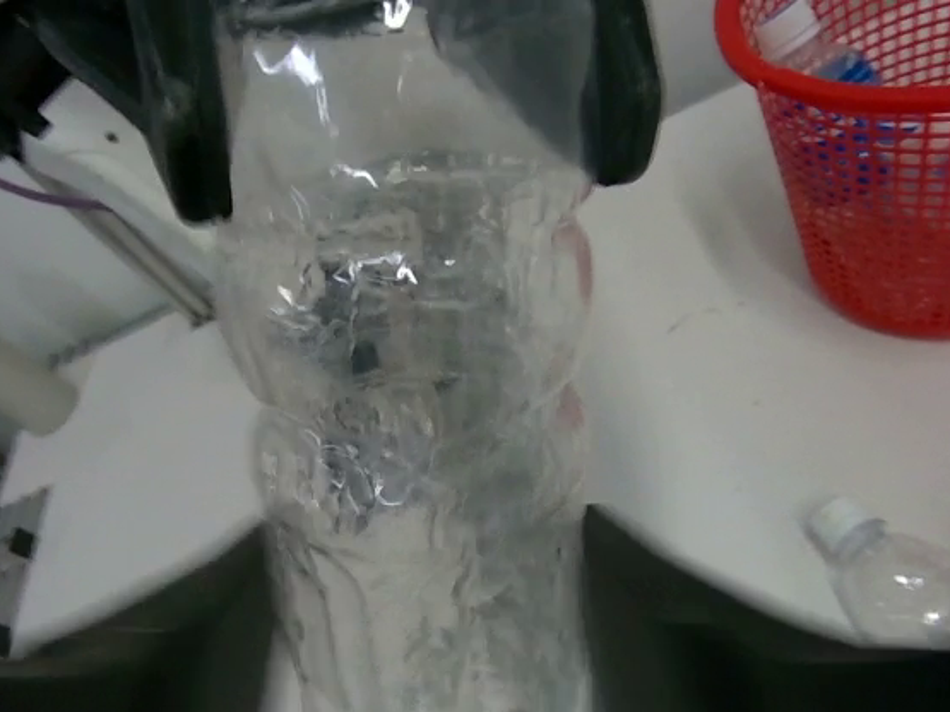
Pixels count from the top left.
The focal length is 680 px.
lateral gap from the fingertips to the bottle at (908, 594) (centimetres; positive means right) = +26.5
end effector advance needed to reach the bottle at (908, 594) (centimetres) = 9.1
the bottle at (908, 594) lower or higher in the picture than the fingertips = lower
